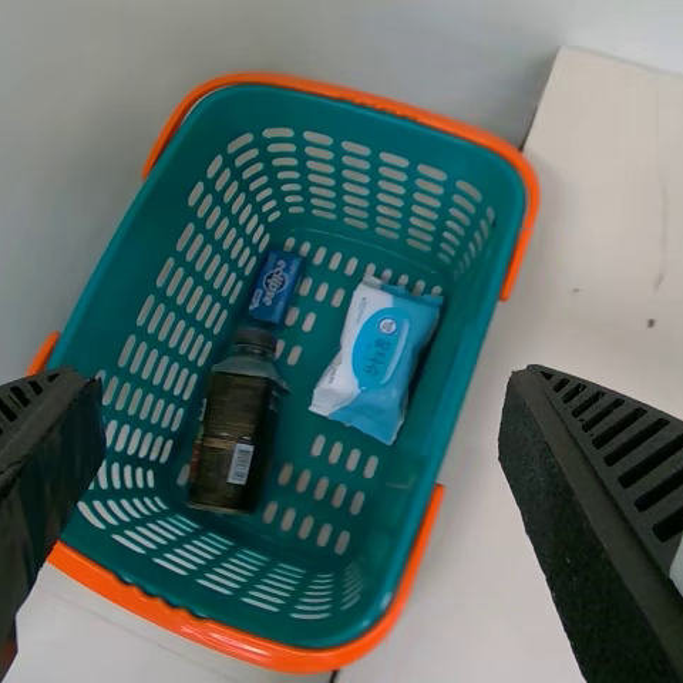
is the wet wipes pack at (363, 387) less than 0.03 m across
No.
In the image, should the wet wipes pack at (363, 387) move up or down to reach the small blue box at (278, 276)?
Up.
